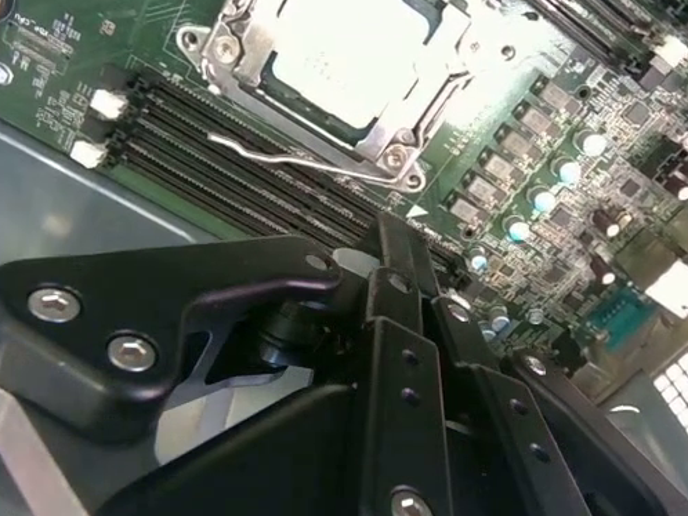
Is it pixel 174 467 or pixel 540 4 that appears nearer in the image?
pixel 174 467

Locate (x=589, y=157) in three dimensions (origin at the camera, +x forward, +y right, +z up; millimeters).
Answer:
(209, 95, 39)

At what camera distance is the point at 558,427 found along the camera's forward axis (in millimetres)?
103

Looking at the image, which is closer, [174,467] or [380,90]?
[174,467]

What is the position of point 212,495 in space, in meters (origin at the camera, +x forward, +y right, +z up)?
(0.061, -0.015, -0.027)

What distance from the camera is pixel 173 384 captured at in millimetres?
70

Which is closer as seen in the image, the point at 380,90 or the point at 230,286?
the point at 230,286

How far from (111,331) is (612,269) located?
20.7 centimetres

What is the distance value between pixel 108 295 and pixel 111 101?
0.131 metres

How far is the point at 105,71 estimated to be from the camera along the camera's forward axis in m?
0.182

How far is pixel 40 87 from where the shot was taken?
20.2 cm

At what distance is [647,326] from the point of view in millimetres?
226

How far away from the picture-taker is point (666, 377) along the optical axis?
208 millimetres

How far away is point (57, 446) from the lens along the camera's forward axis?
0.214ft

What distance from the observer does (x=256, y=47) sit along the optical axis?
0.614ft

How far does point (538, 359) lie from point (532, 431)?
3.6cm

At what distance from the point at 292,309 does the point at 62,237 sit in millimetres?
152

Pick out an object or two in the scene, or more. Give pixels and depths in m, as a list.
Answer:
- cpu [347,40]: 0.184 m
